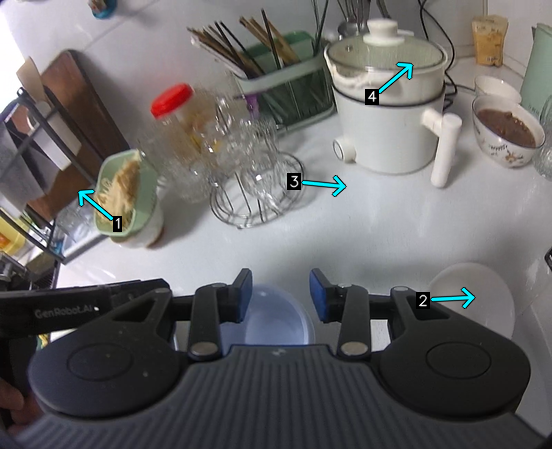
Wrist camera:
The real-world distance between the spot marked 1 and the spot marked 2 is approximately 760mm.
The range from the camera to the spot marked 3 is 385mm.
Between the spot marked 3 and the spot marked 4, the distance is 209mm.
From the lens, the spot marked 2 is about 229mm away.
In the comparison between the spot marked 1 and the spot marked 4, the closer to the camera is the spot marked 4.
